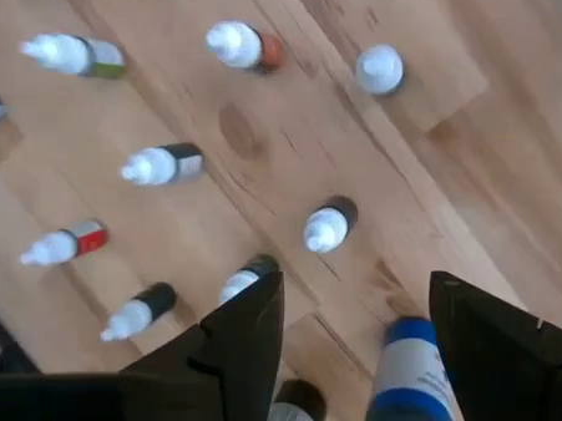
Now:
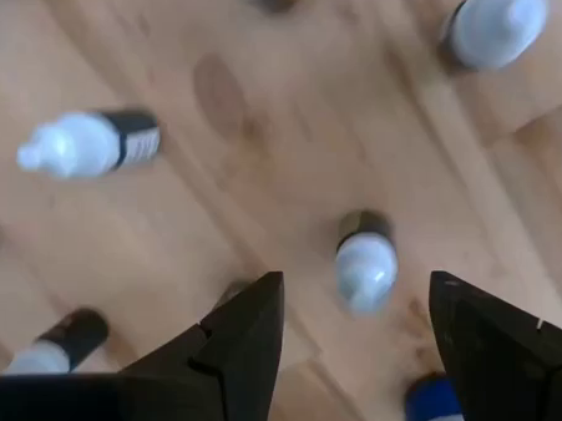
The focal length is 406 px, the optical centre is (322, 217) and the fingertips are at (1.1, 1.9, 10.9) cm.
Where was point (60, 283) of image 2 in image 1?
[145, 264]
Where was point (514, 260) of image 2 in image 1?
[447, 227]
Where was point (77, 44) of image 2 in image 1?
[151, 106]
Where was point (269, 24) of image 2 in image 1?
[262, 81]
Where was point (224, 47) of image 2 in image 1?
[237, 99]
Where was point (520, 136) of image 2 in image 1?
[432, 135]
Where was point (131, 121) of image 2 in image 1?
[183, 150]
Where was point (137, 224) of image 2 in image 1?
[191, 219]
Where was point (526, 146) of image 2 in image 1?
[438, 142]
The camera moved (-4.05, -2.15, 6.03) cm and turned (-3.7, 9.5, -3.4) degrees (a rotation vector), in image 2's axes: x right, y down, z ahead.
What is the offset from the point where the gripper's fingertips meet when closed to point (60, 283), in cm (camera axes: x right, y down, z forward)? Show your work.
In image 1: (145, 264)
Lens distortion: small
Corrected for the turn = (145, 264) rotated by (3.7, -9.5, 3.4) degrees = (57, 227)
Parallax in y = 227 - 283 = -56 px
Pixels from centre = 227 - 217 = 10 px
Depth = (focal length × move down - pixels from centre × move ahead) / parallax = (406 × (-2.15) - 10 × 6.03) / (-56) = (-872.9 - 60.3) / (-56) = -933.2 / (-56) = 16.7 cm
Right of the camera = (x - centre x) × depth / focal length = (60 - 322) × 16.7 / 406 = -10.8 cm
Down from the camera = (y - centre y) × depth / focal length = (283 - 217) × 16.7 / 406 = 2.7 cm
From the fingertips = (right, down, depth) - fingertips = (-10.8, 2.7, 16.7) - (1.1, 1.9, 10.9) = (-11.9, 0.8, 5.8) cm
Between the fingers? no
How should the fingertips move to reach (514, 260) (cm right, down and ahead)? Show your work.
In image 1: (447, 227)
Lens distortion: small
Corrected for the turn = (447, 227) rotated by (3.7, -9.5, 3.4) degrees = (376, 206)
Parallax in x = 376 - 514 = -138 px
Pixels from centre = 376 - 322 = 54 px
Depth = (focal length × move right - pixels from centre × move ahead) / parallax = (406 × (-4.05) - 54 × 6.03) / (-138) = (-1644.3 - 325.62) / (-138) = -1969.92 / (-138) = 14.3 cm
Right of the camera = (x - centre x) × depth / focal length = (514 - 322) × 14.3 / 406 = 6.8 cm
Down from the camera = (y - centre y) × depth / focal length = (260 - 217) × 14.3 / 406 = 1.5 cm
From the fingertips = (right, down, depth) - fingertips = (6.8, 1.5, 14.3) - (1.1, 1.9, 10.9) = (5.7, -0.4, 3.4) cm
Between the fingers? no
